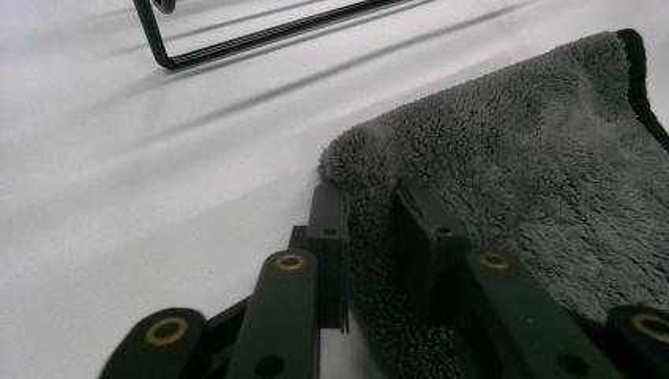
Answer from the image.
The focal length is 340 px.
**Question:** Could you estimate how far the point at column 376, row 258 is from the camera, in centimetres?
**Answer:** roughly 9.2 centimetres

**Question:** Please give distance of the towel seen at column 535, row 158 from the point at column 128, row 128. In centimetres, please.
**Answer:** roughly 13.3 centimetres

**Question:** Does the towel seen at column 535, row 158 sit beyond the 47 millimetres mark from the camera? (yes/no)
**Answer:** yes

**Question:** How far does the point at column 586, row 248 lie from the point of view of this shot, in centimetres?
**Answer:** roughly 9.9 centimetres

